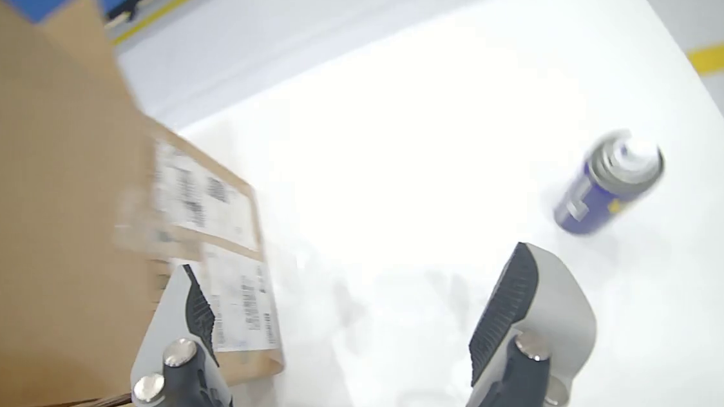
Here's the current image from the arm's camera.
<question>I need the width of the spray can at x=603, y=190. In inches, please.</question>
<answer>Approx. 1.5 inches</answer>
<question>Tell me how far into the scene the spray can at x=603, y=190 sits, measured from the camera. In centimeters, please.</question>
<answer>Approx. 20.0 centimeters</answer>
